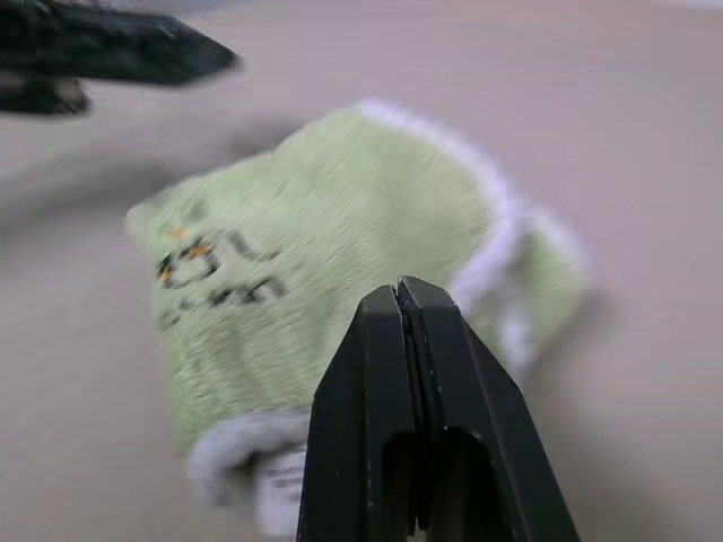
(1) What is the distance between the camera and the spot at <404, 353>, in millimetres?
Solution: 68
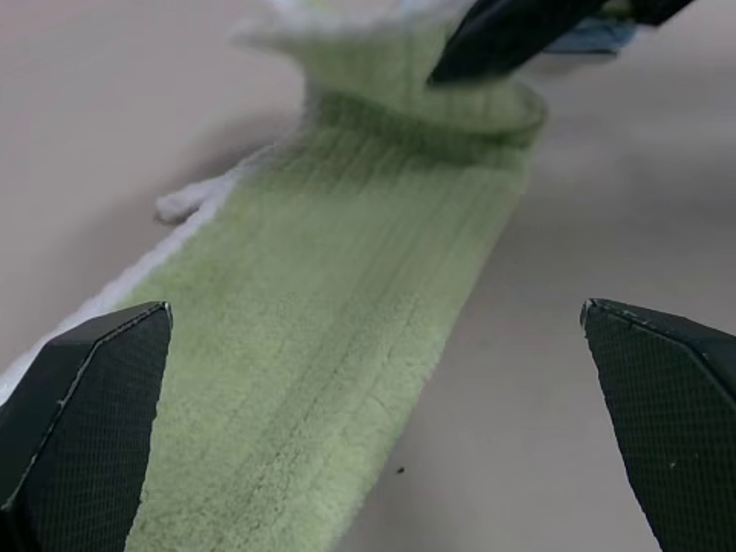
(2) What is the distance between the camera and the spot at <216, 384>, in millimetres?
Solution: 171
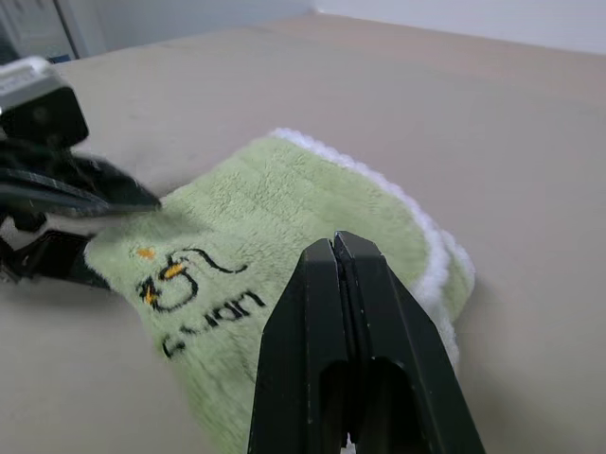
(3) What is the distance between the camera and the spot at <99, 237>, in millimetres?
Solution: 190
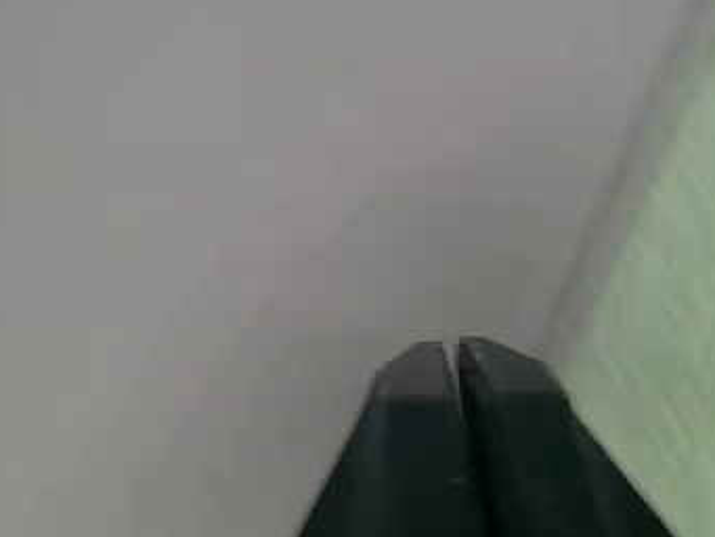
(4) What is the distance between the camera and the spot at <703, 378>, in millimetres?
Solution: 153
